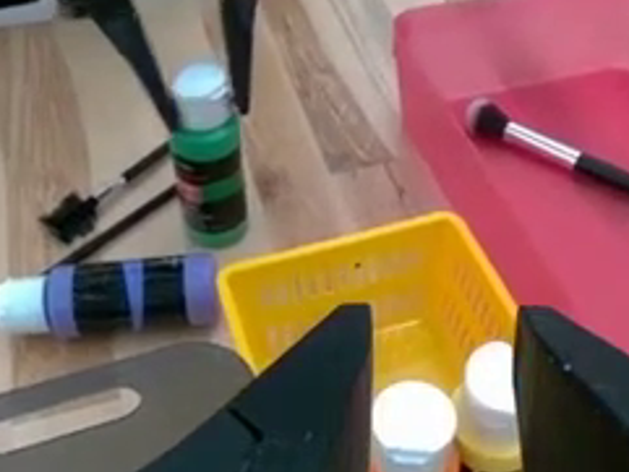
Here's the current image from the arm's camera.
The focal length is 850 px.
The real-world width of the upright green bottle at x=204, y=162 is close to 3.2 cm.
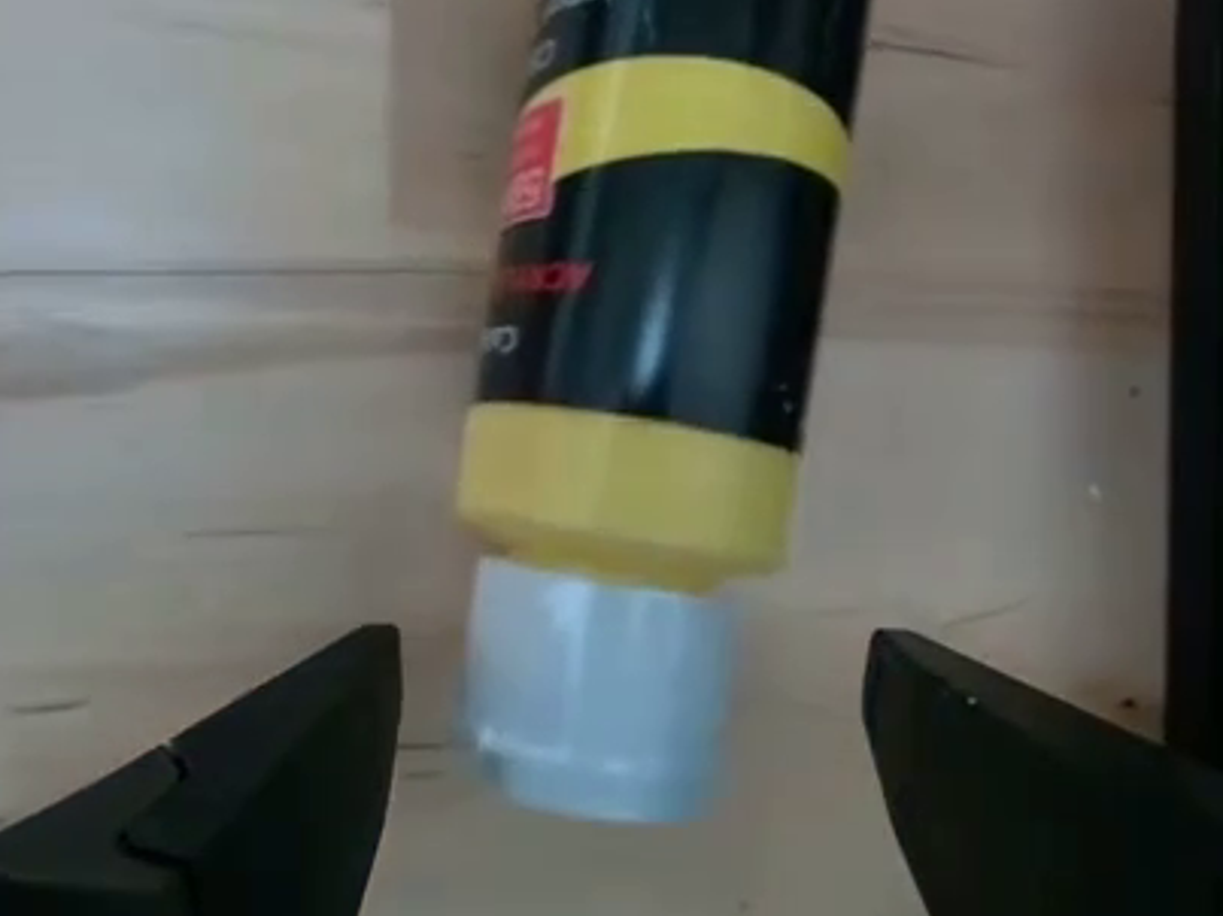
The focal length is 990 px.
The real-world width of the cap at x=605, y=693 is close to 2.5 cm.
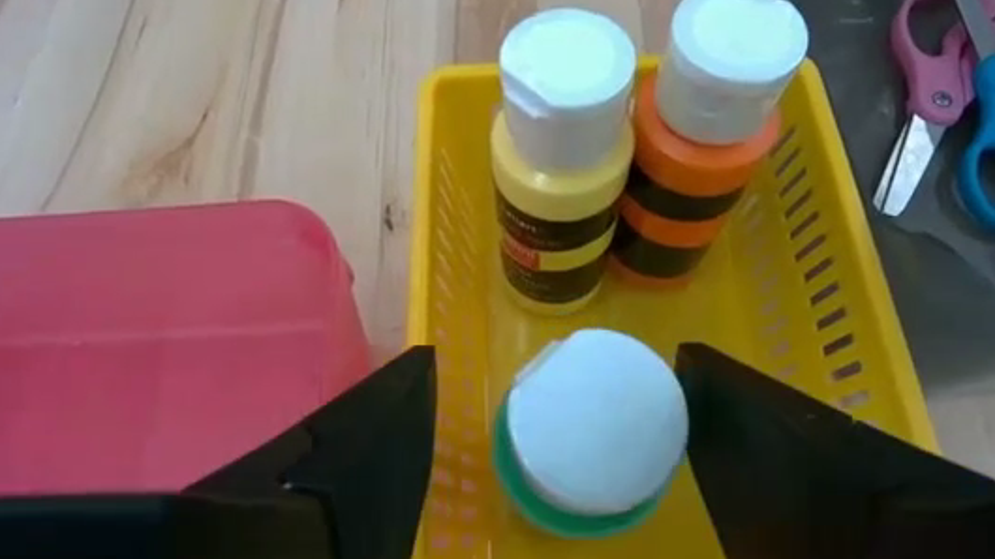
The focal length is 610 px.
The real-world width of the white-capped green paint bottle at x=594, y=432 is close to 2.6 cm.
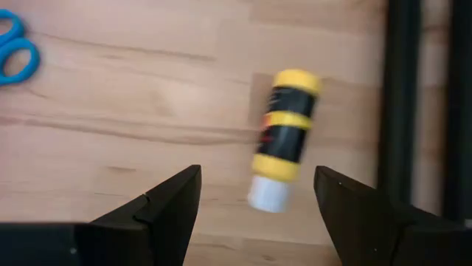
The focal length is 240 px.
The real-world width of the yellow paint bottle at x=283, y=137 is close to 3.1 cm.
